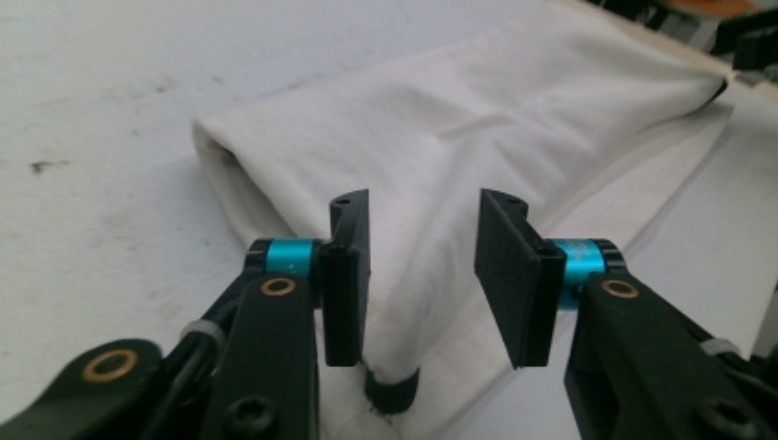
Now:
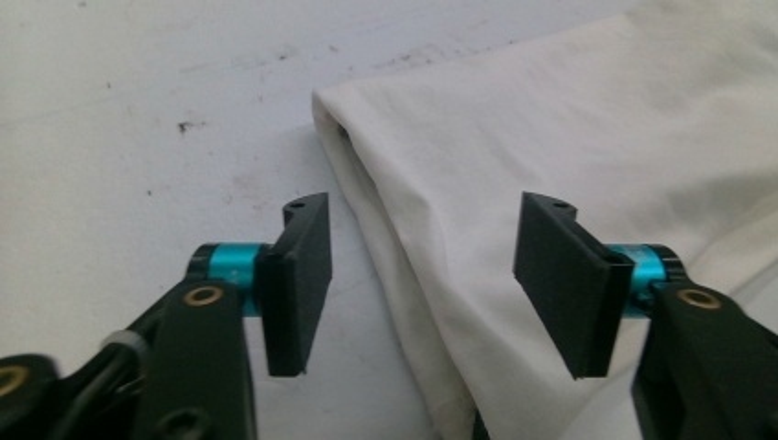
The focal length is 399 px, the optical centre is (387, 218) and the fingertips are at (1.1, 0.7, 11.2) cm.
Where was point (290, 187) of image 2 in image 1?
[172, 224]
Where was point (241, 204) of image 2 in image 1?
[112, 246]
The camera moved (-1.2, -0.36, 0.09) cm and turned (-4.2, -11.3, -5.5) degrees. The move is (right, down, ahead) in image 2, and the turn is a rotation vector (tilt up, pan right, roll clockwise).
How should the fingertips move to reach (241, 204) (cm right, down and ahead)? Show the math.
Same point in image 1: (112, 246)
Lens distortion: small
Without the rotation = (112, 246) rotated by (4.2, 11.3, 5.5) degrees = (215, 195)
Disparity in x = 215 − 241 = -26 px
Pixels from centre = 215 − 387 = -172 px
Depth = (focal length × move right − pixels from centre × move ahead) ÷ disparity = (399 × (-1.2) − (-172) × 0.09) ÷ (-26) = (-478.8 − (-15.48)) ÷ (-26) = -463.32 ÷ (-26) = 17.8 cm
Right of the camera = (x − centre x) × depth ÷ focal length = (241 − 387) × 17.8 ÷ 399 = -6.5 cm
Down from the camera = (y − centre y) × depth ÷ focal length = (204 − 218) × 17.8 ÷ 399 = -0.6 cm
Offset = (right, down, depth) − fingertips = (-6.5, -0.6, 17.8) − (1.1, 0.7, 11.2) = (-7.6, -1.3, 6.6) cm
Between the fingers? no
